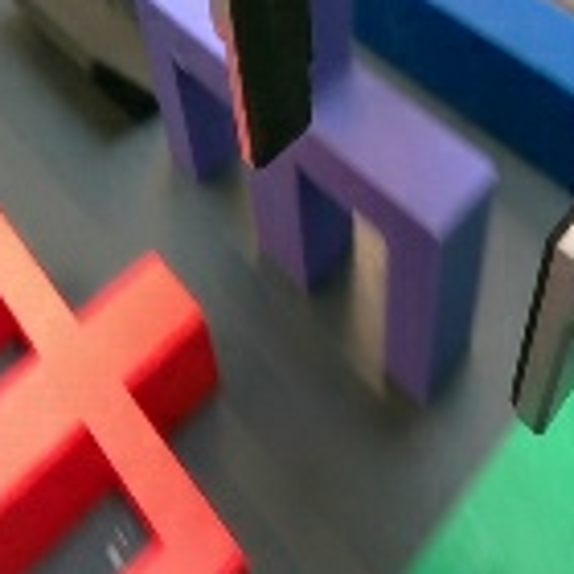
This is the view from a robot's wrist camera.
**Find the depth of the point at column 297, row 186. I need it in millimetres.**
237 millimetres

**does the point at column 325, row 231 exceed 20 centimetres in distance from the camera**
yes

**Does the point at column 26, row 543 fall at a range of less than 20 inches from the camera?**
yes

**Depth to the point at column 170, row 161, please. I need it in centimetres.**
31.8 centimetres

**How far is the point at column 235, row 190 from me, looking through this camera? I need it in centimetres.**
30.4 centimetres

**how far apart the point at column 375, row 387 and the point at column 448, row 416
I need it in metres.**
0.029 metres

